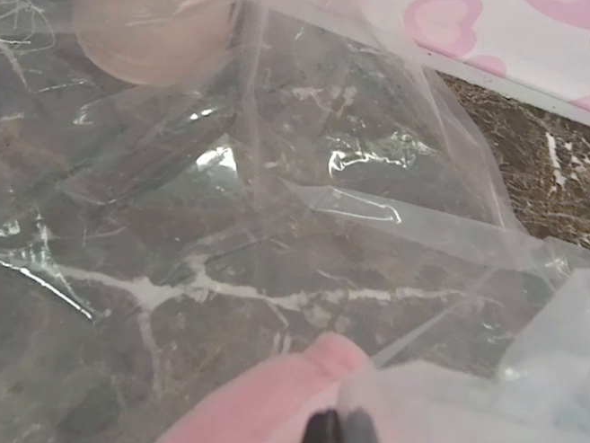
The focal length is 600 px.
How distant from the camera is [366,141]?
0.38m

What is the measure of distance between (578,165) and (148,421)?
30.7 cm

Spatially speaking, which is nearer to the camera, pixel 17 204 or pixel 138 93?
pixel 17 204

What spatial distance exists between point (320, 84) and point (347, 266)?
0.12 meters

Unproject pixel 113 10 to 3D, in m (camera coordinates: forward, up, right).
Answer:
(0.306, 0.103, -0.093)

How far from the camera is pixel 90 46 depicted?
0.34 metres

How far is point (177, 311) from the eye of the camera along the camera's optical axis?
1.017ft

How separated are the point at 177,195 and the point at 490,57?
25.6 cm

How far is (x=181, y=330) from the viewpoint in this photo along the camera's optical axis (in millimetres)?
307

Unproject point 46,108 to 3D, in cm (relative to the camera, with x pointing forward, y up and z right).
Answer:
(33.6, 6.0, -13.5)

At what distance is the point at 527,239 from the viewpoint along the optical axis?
1.219 feet

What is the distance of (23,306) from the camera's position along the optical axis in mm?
297

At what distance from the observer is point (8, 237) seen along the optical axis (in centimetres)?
30.7

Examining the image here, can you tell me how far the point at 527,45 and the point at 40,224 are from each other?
33.7cm

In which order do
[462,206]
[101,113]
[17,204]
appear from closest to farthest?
[17,204], [101,113], [462,206]

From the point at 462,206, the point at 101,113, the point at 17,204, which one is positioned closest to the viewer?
the point at 17,204

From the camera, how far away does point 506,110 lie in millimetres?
411

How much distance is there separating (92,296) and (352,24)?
0.24 meters

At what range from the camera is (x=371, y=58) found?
402mm

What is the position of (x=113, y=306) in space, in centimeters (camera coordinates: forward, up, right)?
(30.5, -3.5, -8.5)

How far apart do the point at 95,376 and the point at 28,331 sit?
0.04 metres

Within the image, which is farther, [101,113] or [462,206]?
[462,206]
